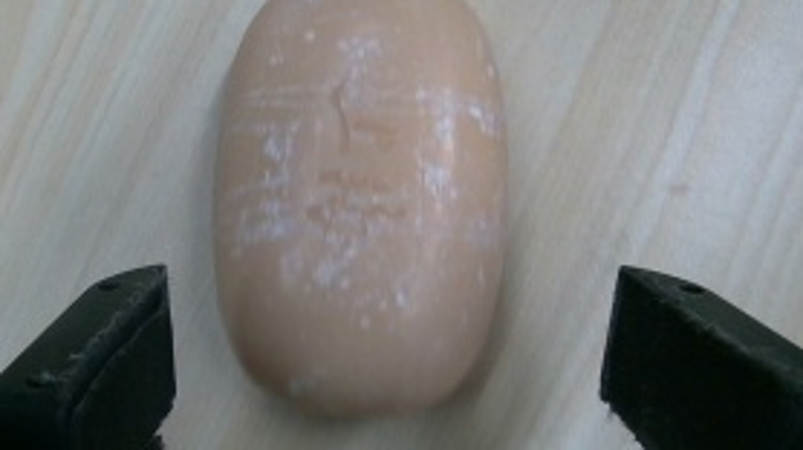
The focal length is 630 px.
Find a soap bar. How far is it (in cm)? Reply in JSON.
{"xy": [359, 223], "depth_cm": 11.4}
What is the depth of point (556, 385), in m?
0.14
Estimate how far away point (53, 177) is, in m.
0.15
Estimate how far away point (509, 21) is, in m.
0.15
